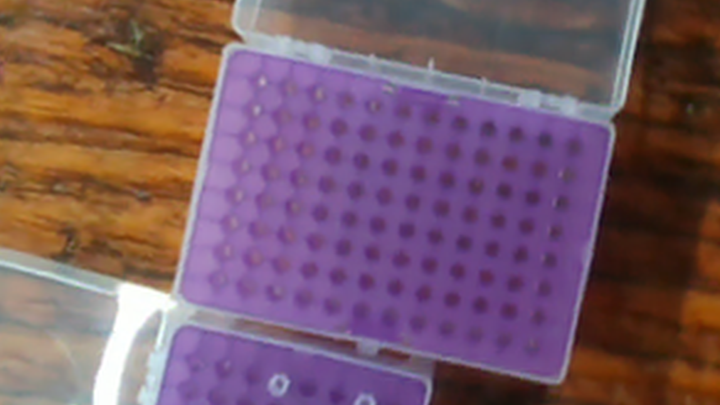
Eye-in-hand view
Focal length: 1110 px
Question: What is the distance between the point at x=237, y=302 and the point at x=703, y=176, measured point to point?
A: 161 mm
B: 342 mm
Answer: A

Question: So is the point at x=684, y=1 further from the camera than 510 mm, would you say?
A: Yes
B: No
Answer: B

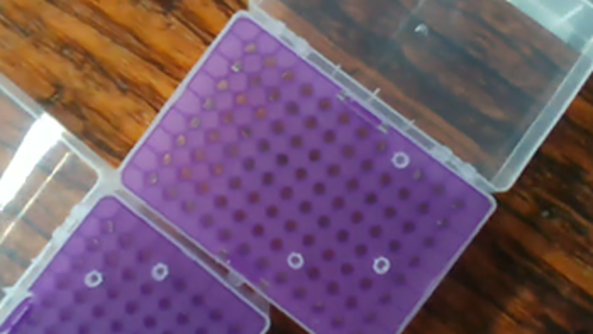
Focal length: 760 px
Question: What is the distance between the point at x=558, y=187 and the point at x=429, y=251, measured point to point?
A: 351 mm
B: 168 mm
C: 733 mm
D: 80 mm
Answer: D

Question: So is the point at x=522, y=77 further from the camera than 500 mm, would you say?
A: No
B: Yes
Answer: A

